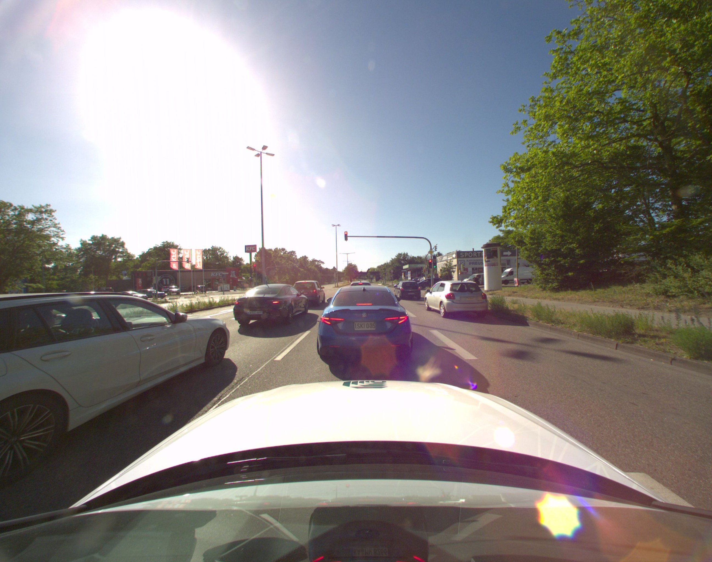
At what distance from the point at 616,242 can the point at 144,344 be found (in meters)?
18.8

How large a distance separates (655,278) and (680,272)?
3.25 ft

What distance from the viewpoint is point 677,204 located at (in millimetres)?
11660

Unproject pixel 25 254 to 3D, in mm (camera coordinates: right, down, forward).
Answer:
(-25566, -1904, 20283)

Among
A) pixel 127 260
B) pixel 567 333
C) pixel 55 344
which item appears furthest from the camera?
pixel 127 260

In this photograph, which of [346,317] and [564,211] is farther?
[564,211]

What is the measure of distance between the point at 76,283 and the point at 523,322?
113422 millimetres

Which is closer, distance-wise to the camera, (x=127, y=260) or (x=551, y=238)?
(x=551, y=238)

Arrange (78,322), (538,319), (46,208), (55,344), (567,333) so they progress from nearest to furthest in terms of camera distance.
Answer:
(55,344), (78,322), (567,333), (538,319), (46,208)

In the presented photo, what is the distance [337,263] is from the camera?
6180 cm

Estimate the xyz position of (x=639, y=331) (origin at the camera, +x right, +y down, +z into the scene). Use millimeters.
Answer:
(6529, 1196, 6234)

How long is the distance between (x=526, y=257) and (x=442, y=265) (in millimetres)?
50126

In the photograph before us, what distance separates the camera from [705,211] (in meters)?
9.39

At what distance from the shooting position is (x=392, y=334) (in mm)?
4613

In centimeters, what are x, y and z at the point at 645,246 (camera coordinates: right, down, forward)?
(1120, -128, 1047)

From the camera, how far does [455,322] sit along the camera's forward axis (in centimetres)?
933

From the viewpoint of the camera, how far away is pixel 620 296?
1096 cm

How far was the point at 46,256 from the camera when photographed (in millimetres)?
21268

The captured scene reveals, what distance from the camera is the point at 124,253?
78.2 meters

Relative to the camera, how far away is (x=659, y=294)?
9874 millimetres

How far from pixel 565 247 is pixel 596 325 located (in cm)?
915

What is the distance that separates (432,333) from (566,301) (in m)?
9.39

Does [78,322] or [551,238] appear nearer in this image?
[78,322]
